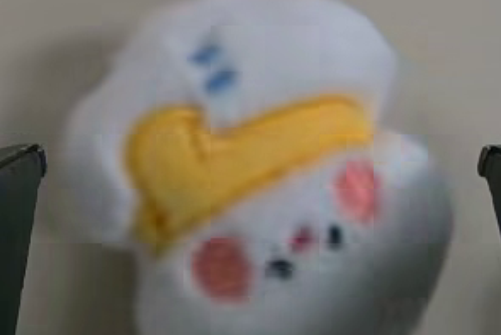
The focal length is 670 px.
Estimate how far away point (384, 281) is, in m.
0.10
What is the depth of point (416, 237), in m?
0.10
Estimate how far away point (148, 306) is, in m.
0.10
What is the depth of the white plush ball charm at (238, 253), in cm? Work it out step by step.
Physical size: about 5.1 cm
Edges: (135, 322), (413, 138)
Size in pixels = sqrt((413 - 135)^2 + (322 - 138)^2) = 333 px
Depth = focal length * physical size / size in pixels = 670 * 5.1 / 333 = 10.3 cm
